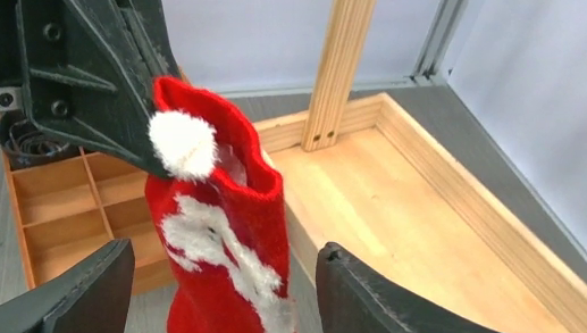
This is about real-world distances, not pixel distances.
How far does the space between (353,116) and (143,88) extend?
56.5 cm

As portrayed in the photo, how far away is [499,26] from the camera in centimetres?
77.4

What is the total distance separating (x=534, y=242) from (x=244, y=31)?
50.0 centimetres

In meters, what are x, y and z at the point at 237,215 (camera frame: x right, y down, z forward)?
(-0.014, 0.012, 0.124)

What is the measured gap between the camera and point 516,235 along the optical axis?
57.7 cm

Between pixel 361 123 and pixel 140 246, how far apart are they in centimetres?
36.2

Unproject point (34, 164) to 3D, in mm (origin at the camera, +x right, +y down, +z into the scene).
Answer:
(-295, -3, 526)

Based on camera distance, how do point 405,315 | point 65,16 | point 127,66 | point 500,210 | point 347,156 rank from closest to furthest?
point 405,315, point 127,66, point 65,16, point 500,210, point 347,156

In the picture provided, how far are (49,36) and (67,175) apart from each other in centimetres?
41.5

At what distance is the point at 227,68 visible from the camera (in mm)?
821

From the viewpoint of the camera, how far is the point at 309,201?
24.23 inches

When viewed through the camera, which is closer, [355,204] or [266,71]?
[355,204]

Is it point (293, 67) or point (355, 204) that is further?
point (293, 67)

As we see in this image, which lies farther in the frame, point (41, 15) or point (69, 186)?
point (69, 186)

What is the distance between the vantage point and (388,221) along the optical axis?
0.614m

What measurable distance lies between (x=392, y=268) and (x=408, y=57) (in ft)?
1.568

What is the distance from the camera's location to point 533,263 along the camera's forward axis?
0.564m

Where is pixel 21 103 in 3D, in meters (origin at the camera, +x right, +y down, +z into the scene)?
(-0.113, -0.026, 0.192)

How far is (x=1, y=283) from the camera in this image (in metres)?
0.469

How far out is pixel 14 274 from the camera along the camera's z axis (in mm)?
480

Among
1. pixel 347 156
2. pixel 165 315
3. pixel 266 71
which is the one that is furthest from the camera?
pixel 266 71

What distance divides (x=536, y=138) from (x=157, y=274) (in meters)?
0.547

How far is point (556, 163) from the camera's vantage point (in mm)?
695
